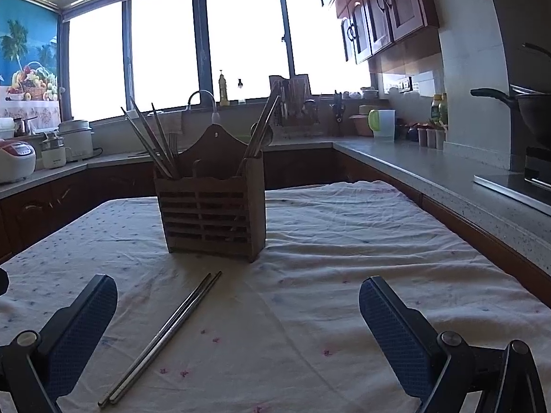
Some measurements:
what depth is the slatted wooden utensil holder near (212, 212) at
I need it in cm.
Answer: 39.4 centimeters
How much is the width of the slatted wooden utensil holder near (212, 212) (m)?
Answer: 0.157 meters
